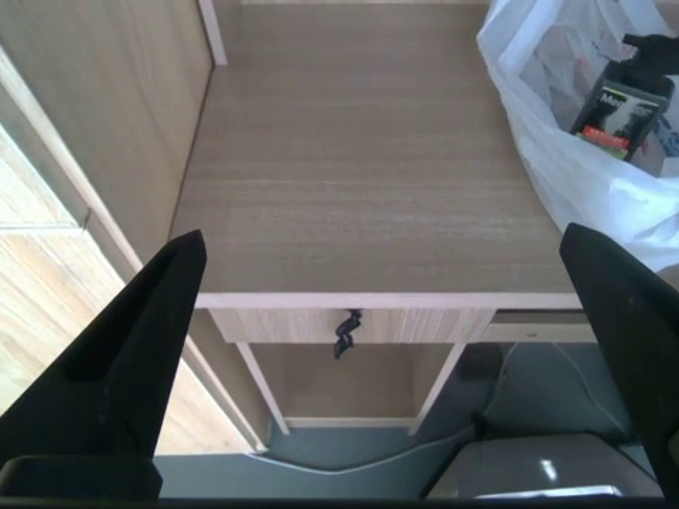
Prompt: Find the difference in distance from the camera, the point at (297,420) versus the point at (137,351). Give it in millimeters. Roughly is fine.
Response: about 849 millimeters

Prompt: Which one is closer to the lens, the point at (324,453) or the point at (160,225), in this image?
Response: the point at (160,225)

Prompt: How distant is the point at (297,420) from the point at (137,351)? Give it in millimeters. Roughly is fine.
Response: about 908 millimeters

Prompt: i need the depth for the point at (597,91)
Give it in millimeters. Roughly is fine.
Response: about 425 millimeters

